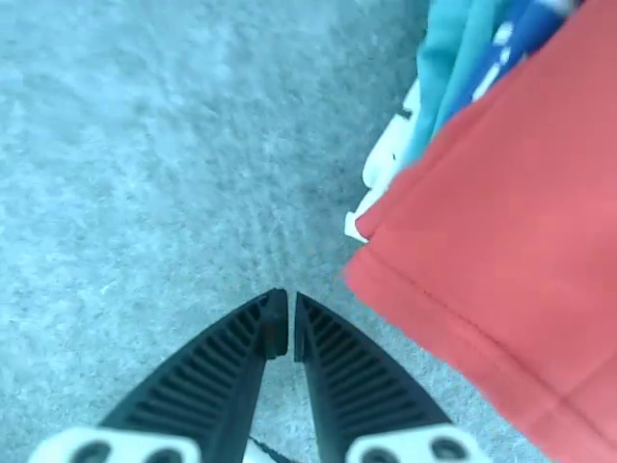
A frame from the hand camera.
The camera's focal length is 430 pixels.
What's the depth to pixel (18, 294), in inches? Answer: about 9.6 in
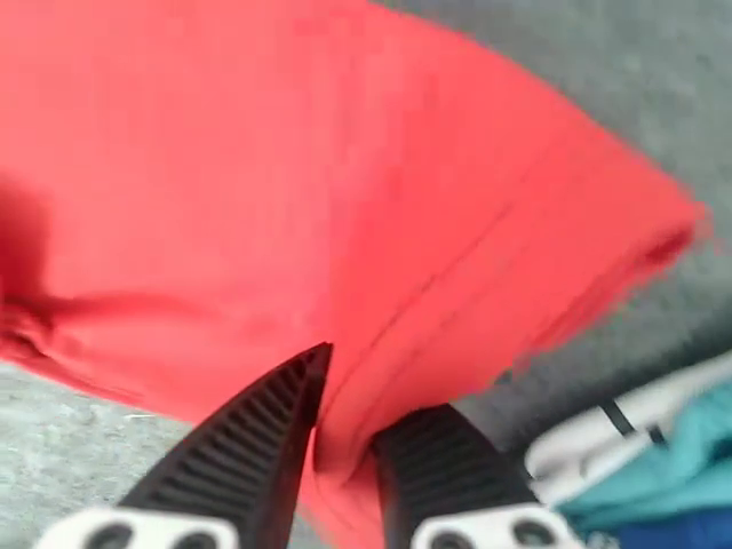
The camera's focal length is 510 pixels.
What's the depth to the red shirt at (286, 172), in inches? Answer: about 5.9 in
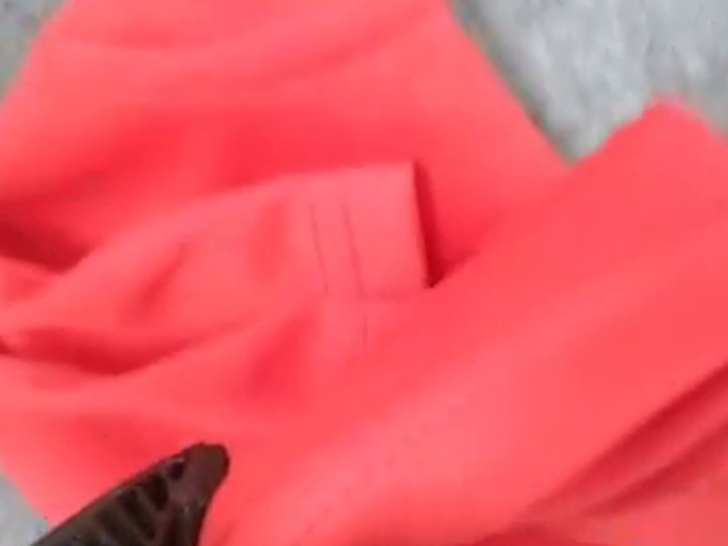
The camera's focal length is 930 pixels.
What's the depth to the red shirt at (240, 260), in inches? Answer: about 6.7 in
